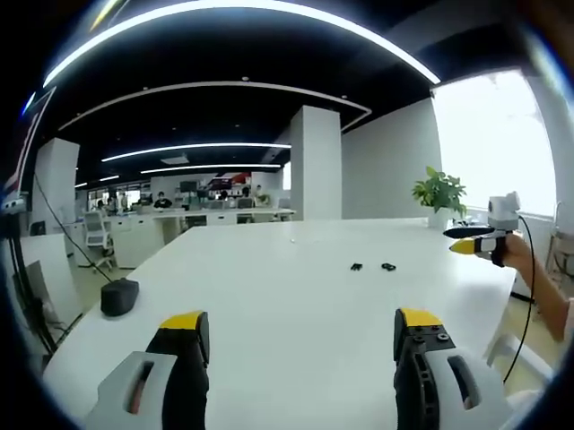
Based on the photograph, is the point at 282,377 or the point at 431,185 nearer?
the point at 282,377

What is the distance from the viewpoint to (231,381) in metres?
0.112

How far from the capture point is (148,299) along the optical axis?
216 mm

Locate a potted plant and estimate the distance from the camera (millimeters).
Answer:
(439,195), 830 millimeters

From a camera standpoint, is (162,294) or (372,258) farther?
(372,258)

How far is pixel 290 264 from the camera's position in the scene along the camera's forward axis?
41.8 centimetres

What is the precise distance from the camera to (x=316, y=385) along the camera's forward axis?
0.370ft

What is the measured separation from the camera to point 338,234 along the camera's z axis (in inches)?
29.44

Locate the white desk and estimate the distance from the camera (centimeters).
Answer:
(269, 296), 27.6 centimeters

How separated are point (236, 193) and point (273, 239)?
15.541ft

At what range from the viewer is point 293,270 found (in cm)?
37.8

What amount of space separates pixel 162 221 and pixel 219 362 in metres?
2.614

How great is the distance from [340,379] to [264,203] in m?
4.229

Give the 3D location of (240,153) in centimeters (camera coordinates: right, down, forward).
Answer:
(-156.0, -203.0, 505.0)

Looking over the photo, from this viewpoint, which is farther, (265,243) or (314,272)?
(265,243)

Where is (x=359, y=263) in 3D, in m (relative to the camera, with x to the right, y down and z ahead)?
(0.145, 0.090, 0.407)

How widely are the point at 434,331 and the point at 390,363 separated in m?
0.099

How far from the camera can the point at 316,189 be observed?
9.894ft

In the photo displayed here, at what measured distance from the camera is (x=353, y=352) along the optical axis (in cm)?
15.0
